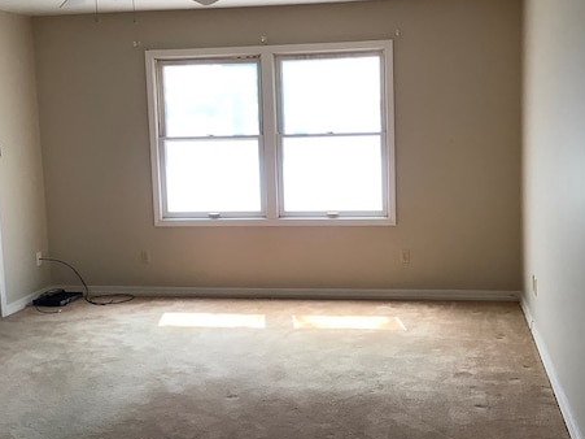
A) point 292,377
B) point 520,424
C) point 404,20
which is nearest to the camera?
point 520,424

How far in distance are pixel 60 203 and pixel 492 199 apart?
3.76 metres

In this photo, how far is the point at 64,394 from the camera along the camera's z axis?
3.99m

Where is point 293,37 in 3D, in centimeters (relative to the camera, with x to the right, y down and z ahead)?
(1, -150, 567)

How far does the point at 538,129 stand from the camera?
4.39m

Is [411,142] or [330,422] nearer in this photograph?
[330,422]

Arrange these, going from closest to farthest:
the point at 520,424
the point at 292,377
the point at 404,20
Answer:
the point at 520,424 → the point at 292,377 → the point at 404,20

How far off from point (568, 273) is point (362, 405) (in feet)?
4.08

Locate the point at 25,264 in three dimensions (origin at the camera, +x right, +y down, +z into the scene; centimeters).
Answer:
(-229, 38, 601)

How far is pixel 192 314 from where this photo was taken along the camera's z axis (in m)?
5.51

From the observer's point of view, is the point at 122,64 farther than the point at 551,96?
Yes

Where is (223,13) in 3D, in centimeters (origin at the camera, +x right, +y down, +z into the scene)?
(-57, -172, 577)

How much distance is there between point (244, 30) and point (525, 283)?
3.05m

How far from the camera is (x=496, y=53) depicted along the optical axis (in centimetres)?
539

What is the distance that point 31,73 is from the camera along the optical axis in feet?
19.9

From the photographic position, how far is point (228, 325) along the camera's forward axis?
17.0ft

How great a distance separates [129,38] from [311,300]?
2725 millimetres

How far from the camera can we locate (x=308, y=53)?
5.68 metres

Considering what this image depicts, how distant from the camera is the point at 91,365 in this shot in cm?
443

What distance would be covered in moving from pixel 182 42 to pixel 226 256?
6.11ft

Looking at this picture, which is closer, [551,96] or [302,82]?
[551,96]

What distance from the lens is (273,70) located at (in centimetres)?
573

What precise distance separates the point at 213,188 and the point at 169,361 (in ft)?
6.56
